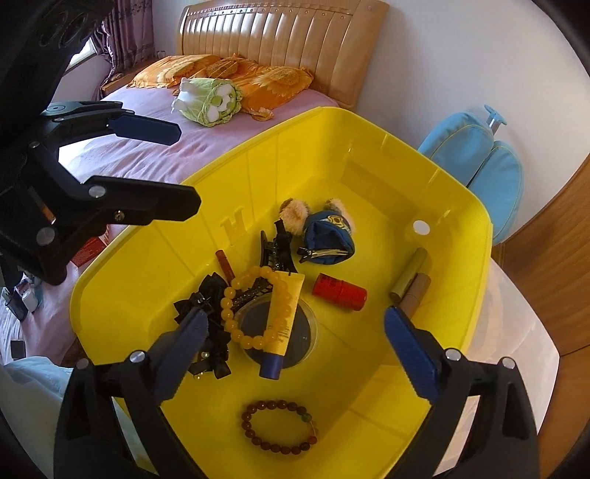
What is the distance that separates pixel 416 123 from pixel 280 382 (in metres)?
1.13

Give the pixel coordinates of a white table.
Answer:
[516, 332]

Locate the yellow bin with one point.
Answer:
(369, 122)

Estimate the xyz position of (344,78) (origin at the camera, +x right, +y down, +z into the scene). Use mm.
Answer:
(212, -757, 809)

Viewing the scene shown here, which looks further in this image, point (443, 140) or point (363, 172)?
point (443, 140)

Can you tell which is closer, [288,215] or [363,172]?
[288,215]

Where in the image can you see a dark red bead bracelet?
(280,427)

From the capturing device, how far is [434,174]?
0.21 meters

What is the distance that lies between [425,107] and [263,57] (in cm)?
91.8

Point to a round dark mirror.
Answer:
(306, 332)

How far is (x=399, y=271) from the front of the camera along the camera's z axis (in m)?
0.26

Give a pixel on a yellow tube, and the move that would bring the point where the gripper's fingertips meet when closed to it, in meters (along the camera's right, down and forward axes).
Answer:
[282,317], offset (-0.014, 0.025, 0.053)

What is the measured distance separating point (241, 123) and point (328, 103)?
1.357 ft

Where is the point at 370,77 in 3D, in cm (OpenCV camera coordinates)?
(34.9, -80.7, 82.5)

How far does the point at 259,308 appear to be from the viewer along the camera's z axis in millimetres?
208

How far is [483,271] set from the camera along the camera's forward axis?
0.453ft

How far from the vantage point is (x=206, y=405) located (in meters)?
0.17

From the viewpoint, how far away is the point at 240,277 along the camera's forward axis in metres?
0.21

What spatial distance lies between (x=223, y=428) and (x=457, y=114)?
2.826 feet

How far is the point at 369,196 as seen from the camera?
0.30 metres

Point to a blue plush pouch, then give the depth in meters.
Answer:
[328,236], 0.218 meters

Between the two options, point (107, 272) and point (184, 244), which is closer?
point (107, 272)

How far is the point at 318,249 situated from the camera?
226 mm
